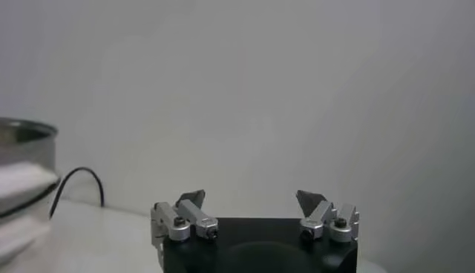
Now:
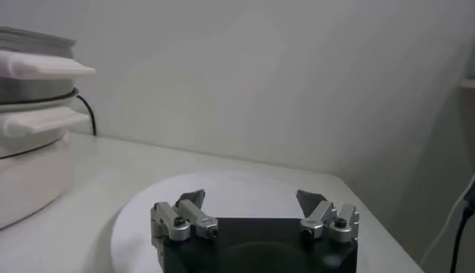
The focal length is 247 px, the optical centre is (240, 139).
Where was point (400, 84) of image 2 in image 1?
[464, 158]
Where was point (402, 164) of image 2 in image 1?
out of view
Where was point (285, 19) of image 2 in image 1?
[303, 85]
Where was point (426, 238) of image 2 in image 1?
out of view
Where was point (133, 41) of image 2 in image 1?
[140, 114]
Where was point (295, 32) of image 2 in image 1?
[316, 99]
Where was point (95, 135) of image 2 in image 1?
[102, 206]
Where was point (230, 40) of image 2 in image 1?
[241, 110]
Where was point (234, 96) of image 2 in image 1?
[248, 172]
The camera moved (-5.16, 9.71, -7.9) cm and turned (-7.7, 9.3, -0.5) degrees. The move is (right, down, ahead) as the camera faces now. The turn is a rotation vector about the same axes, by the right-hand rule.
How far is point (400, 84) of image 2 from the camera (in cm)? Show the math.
In image 1: (464, 158)
Lens distortion: small
Without the rotation = (464, 158) rotated by (7.7, -9.3, 0.5) degrees = (400, 126)
Disparity in y = 126 - 84 = 42 px
Pixels from centre = 126 - 139 = -13 px
Depth = (focal length * move down - pixels from centre * move ahead) / disparity = (247 * 9.71 - (-13) * (-7.9)) / 42 = (2398.37 - 102.7) / 42 = 2295.67 / 42 = 54.7 cm
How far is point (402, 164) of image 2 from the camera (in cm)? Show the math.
In image 1: out of view, so can't triangulate
Estimated depth ≈ 60.1 cm
